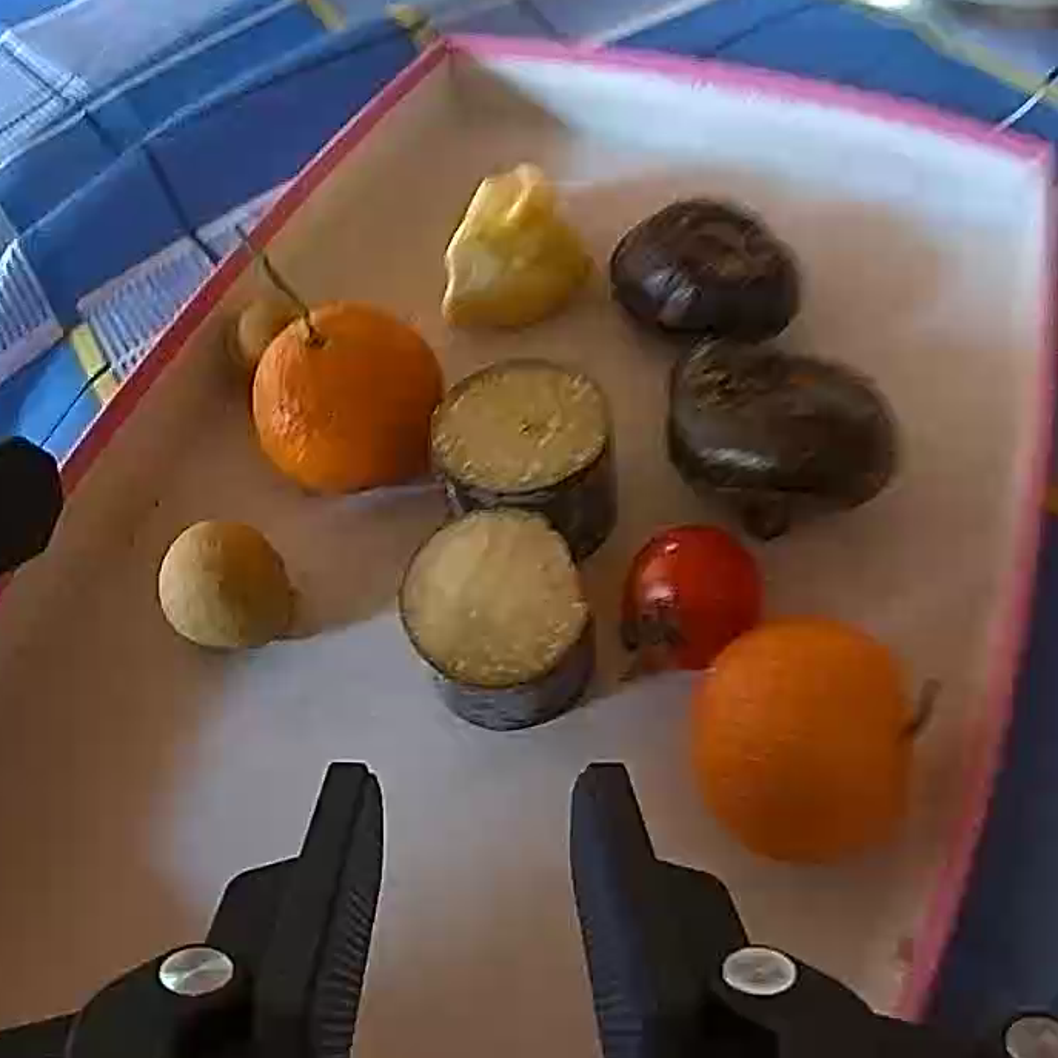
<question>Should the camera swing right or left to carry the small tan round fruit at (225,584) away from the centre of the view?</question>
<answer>right</answer>
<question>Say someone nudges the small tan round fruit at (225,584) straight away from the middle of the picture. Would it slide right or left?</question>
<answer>left</answer>
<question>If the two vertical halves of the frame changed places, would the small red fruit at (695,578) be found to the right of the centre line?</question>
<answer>no</answer>
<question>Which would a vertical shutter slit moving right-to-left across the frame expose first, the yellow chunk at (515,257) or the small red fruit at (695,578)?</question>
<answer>the small red fruit</answer>
